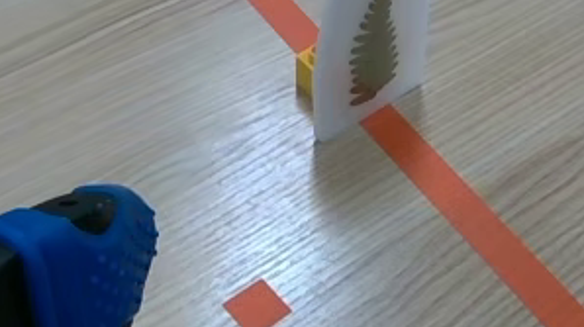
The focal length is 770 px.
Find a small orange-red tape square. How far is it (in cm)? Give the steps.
Pixel: (255, 308)
Endpoints: (243, 290), (273, 326)
Size in the image = √((273 − 243)² + (326 − 290)²) = 47 px
True size ≈ 1.9 cm
Distance from the camera = focal length × true size ÷ size in the image = 770 × 1.9 ÷ 47 = 31.1 cm
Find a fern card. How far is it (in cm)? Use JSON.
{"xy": [373, 26], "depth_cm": 31.1}
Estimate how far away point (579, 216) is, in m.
0.341
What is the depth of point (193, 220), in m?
0.331
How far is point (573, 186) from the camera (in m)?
0.350
